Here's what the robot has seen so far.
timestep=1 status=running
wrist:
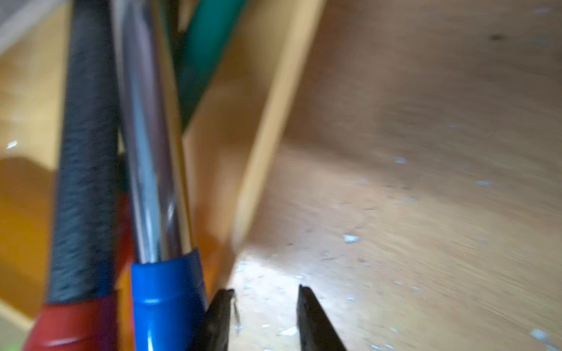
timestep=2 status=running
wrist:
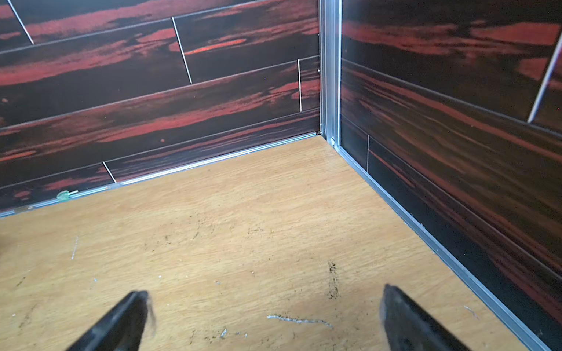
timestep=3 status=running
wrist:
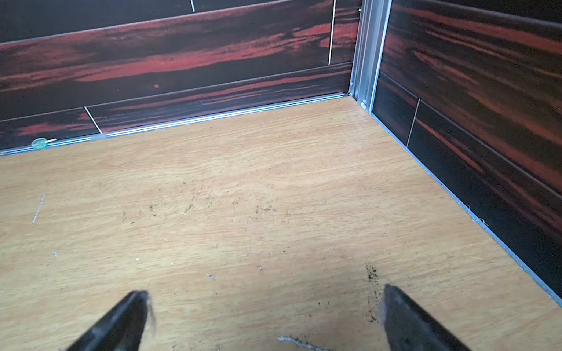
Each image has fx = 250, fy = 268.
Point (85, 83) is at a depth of 14.8 inches.
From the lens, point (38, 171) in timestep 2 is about 18.3 inches away.
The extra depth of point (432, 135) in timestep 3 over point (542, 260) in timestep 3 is 3.9 inches.
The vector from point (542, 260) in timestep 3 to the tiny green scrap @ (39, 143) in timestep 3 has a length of 28.4 inches.
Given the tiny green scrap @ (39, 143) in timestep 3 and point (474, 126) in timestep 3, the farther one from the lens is the tiny green scrap @ (39, 143) in timestep 3.
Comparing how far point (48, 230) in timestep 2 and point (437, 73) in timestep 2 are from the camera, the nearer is point (437, 73) in timestep 2.
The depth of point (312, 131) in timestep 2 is 24.1 inches.
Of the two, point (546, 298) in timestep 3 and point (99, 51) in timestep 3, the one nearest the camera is point (546, 298) in timestep 3.
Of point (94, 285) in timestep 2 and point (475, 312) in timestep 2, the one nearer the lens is point (475, 312) in timestep 2.
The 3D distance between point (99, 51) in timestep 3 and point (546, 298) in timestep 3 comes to 22.4 inches.
